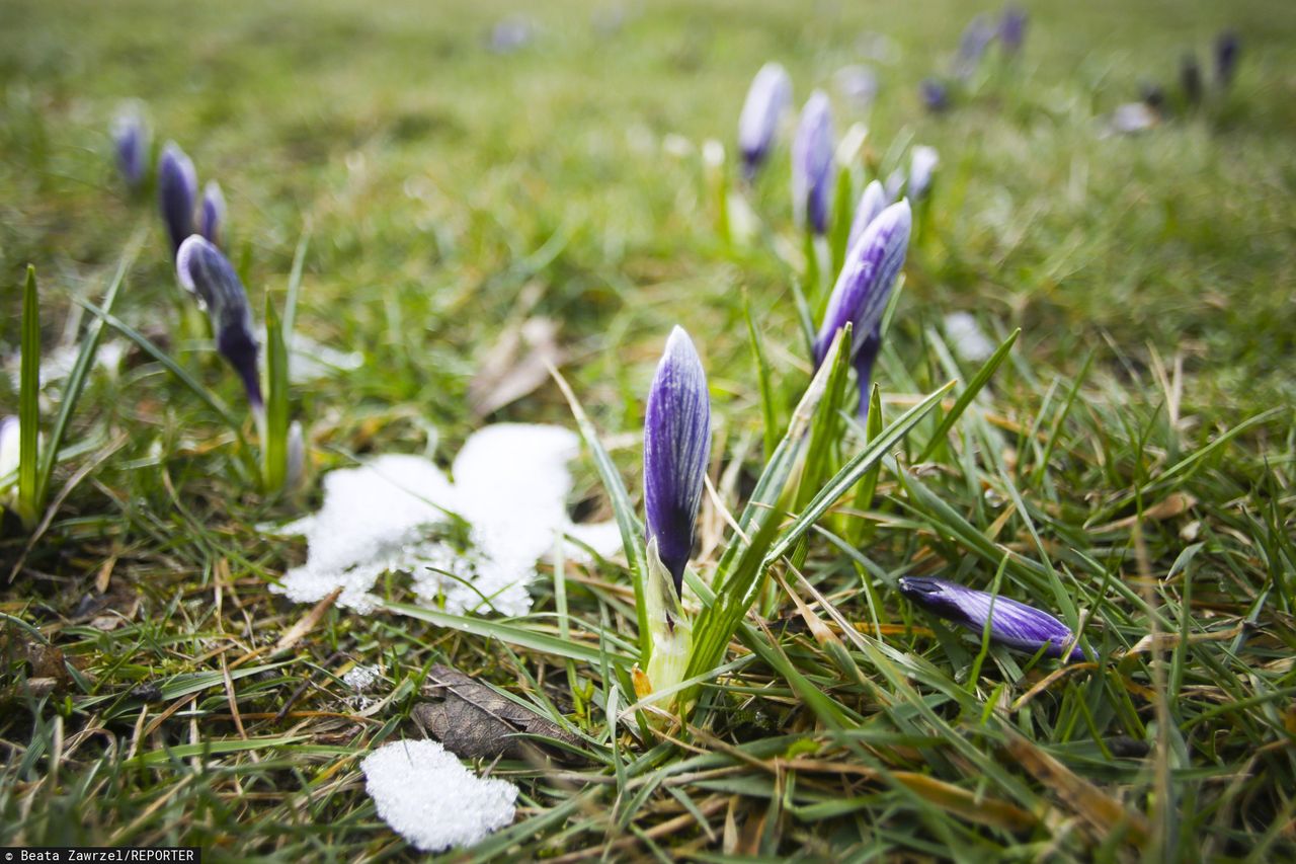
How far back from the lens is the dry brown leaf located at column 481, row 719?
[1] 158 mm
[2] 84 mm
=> 1
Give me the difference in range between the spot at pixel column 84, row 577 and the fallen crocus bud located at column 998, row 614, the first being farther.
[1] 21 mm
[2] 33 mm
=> 2
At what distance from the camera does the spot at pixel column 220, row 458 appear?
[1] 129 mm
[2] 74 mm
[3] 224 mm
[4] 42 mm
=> 3
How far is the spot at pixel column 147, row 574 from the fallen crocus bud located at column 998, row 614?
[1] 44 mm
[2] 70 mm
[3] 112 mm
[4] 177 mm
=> 4
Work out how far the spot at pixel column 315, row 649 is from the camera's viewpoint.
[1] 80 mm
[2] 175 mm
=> 2
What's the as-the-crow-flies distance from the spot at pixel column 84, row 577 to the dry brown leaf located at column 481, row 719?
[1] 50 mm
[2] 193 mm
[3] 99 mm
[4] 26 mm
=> 3
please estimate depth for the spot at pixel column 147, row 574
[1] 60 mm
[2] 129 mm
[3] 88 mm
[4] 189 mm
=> 4
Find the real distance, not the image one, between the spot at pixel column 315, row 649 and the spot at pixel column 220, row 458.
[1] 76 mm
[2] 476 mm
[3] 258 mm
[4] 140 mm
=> 1
